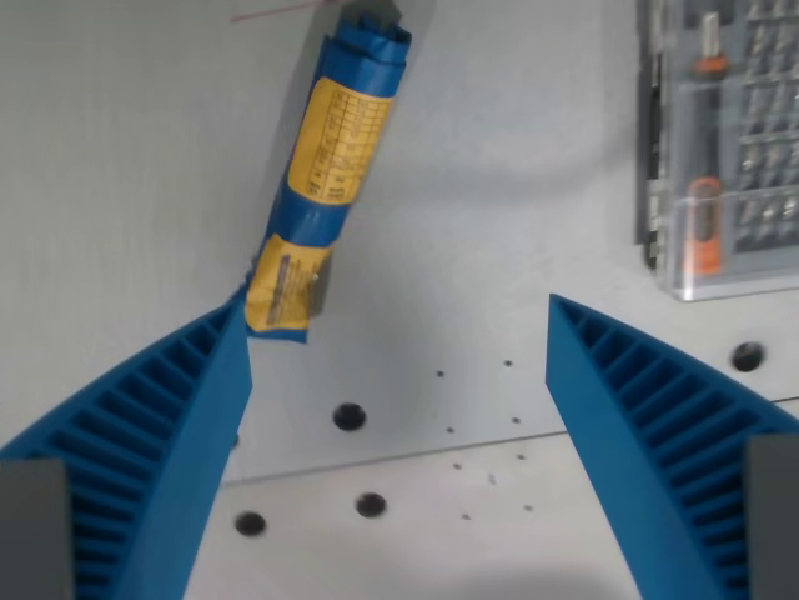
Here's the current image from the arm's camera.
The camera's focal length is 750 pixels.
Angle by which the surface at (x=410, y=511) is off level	0°
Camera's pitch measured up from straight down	26°
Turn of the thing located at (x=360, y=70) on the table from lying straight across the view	70°
